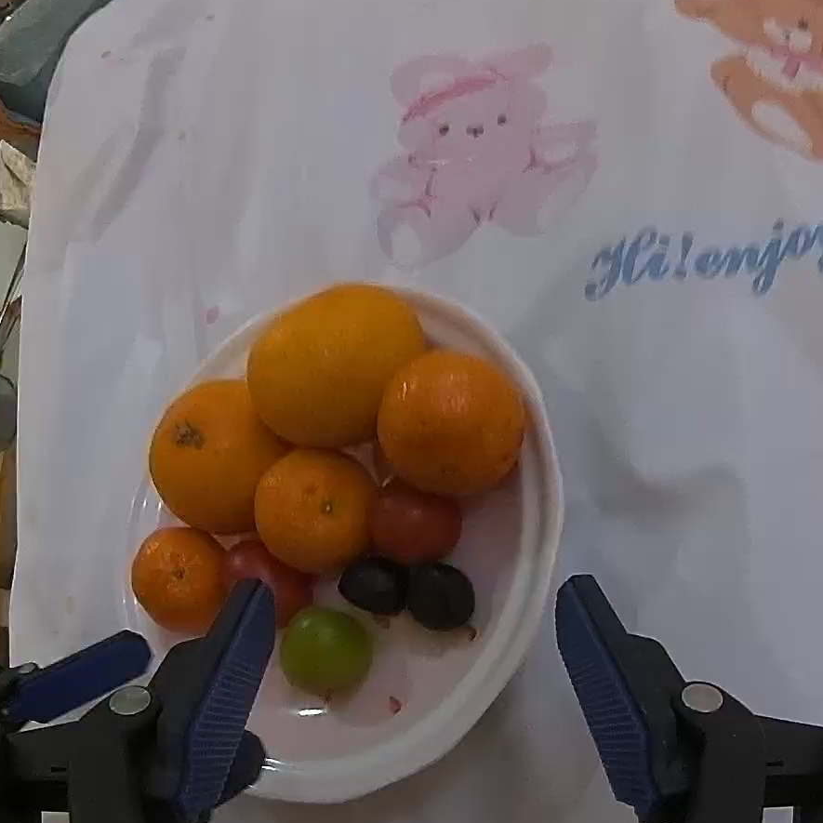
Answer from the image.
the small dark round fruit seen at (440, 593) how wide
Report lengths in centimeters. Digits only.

2.1

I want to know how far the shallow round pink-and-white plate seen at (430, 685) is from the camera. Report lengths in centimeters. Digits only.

17.1

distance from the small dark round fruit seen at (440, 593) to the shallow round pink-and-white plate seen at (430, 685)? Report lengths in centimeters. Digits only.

3.1

